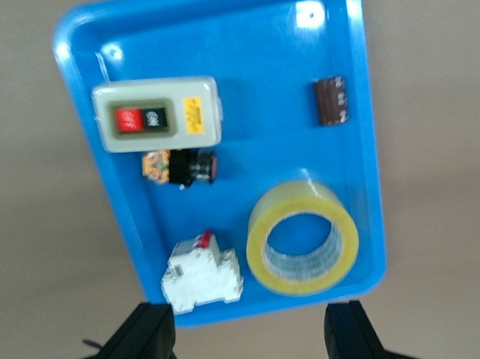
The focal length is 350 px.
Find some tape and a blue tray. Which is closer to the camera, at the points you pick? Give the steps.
Tape: pixel (303, 275), depth ≈ 36.7 cm
Blue tray: pixel (244, 30), depth ≈ 31.6 cm
Depths: 31.6 < 36.7
Answer: blue tray
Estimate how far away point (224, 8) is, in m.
0.302
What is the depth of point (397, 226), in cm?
39.4
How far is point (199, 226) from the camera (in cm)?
38.2
